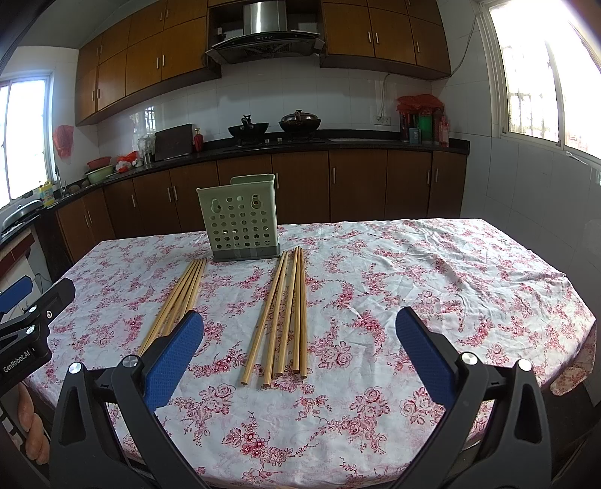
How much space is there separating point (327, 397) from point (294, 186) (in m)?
1.449

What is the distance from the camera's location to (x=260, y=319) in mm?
277

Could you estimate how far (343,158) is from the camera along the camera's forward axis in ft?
4.780

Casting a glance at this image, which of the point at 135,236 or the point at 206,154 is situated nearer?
the point at 206,154

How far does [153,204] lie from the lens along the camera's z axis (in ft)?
4.999

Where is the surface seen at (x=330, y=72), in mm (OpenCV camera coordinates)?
(271, -1515, 1631)

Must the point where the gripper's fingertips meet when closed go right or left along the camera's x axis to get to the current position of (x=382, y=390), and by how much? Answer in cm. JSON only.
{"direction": "right", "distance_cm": 8.0}

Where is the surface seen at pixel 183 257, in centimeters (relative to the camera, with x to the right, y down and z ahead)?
(-24.2, 2.7, 44.0)

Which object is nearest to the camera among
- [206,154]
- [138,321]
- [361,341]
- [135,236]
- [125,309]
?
[361,341]

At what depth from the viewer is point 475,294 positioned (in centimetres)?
27.9

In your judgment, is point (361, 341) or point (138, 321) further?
point (138, 321)

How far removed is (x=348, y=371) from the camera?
210mm

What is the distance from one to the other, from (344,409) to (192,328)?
16.2cm

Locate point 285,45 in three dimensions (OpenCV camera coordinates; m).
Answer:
(-0.113, -1.525, 1.290)

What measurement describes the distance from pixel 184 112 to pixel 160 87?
0.385 metres

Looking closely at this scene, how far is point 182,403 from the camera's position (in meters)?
0.169

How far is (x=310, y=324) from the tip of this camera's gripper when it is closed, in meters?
0.157

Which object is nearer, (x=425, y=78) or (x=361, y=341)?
(x=361, y=341)

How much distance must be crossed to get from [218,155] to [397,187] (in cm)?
127.7

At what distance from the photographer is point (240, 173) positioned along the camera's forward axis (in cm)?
147.4

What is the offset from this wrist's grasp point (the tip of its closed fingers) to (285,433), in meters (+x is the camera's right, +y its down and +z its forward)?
(-0.014, 0.127, 0.022)

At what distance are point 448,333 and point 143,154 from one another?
2.498 m

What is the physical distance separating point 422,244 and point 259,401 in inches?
16.34

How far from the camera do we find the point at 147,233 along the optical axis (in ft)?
5.342

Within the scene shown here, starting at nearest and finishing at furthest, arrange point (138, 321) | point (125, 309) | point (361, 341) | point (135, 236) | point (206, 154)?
point (361, 341) < point (138, 321) < point (125, 309) < point (206, 154) < point (135, 236)

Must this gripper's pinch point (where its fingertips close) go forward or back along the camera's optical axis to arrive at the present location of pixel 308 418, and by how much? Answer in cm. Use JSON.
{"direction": "forward", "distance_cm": 3.6}

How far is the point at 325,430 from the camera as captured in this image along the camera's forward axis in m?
0.153
